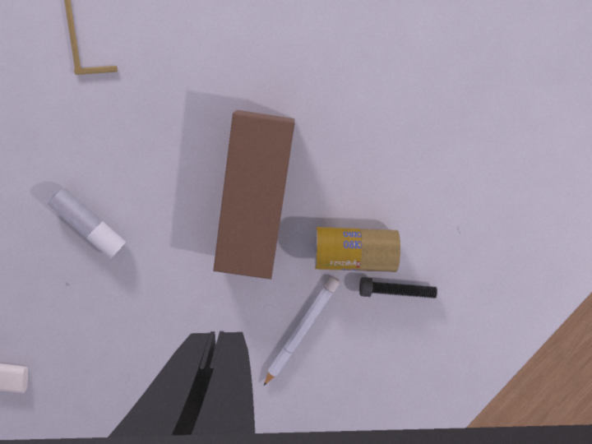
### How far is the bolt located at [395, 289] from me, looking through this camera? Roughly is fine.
378 millimetres.

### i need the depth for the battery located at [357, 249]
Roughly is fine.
354 millimetres.

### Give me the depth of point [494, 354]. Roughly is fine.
399 millimetres.

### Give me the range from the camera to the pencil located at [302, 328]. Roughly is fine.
387 millimetres.

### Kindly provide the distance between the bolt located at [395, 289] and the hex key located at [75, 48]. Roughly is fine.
240 millimetres.

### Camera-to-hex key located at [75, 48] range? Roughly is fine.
347 millimetres.

